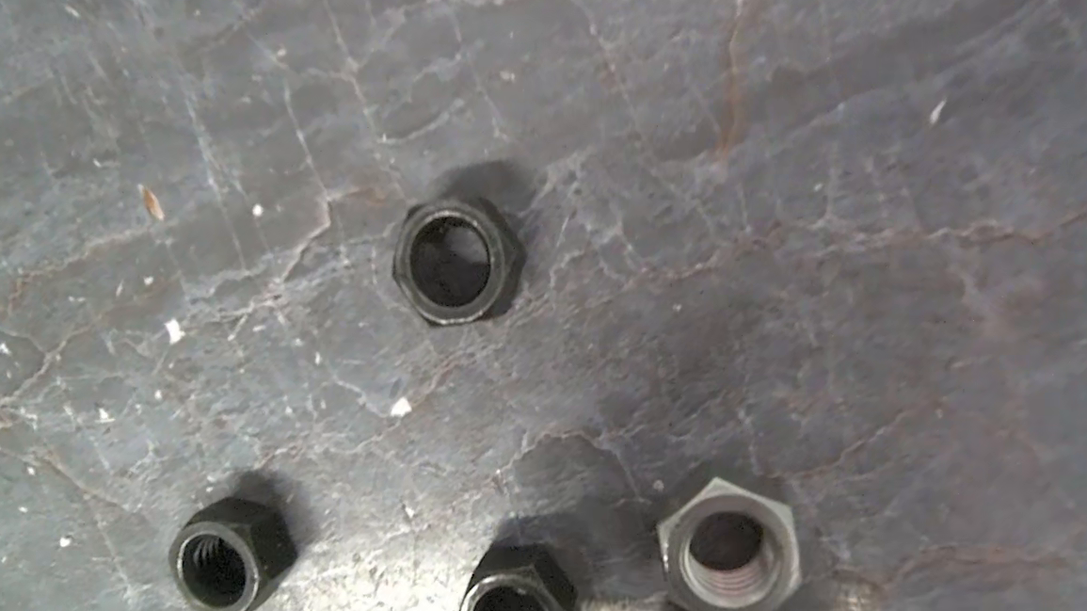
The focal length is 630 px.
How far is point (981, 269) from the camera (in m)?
0.108
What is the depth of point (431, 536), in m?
0.134
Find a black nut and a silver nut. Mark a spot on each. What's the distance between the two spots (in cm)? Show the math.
Black nut: pixel (230, 551), depth ≈ 13.8 cm
Silver nut: pixel (731, 554), depth ≈ 12.3 cm
Difference in the image plane ≈ 10.6 cm
Depth difference = 13.8 - 12.3 = 1.5 cm
Straight-line distance = √(difference in the image plane² + depth difference²) = √(10.6² + 1.5²) = 10.7 cm
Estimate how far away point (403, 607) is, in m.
0.137
